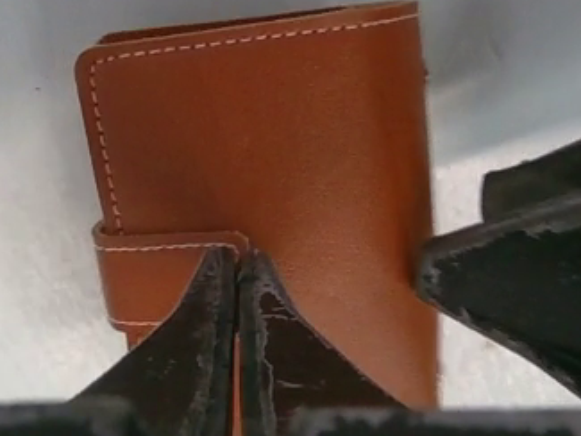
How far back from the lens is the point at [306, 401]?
about 80 millimeters

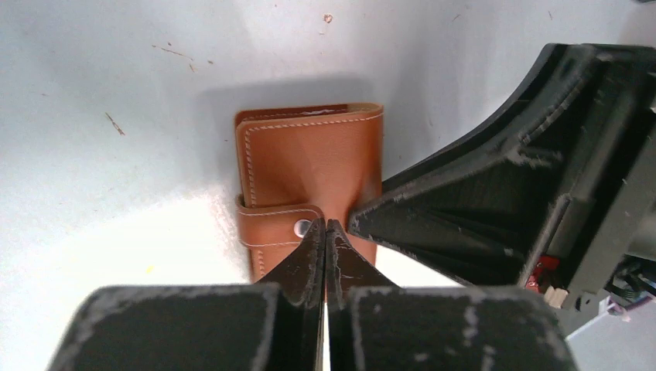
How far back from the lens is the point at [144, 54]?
about 134 millimeters

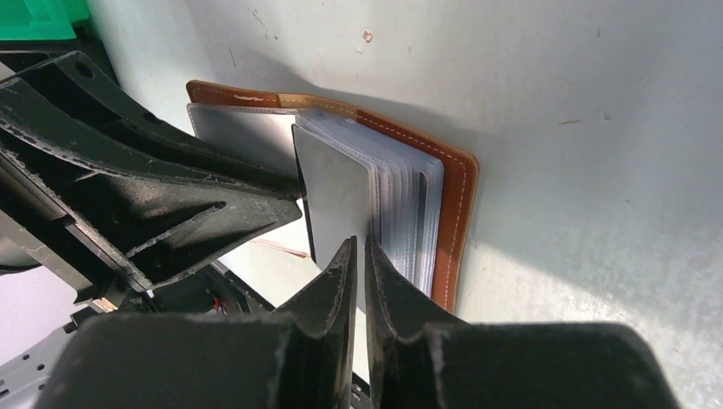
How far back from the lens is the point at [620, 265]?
about 105 millimeters

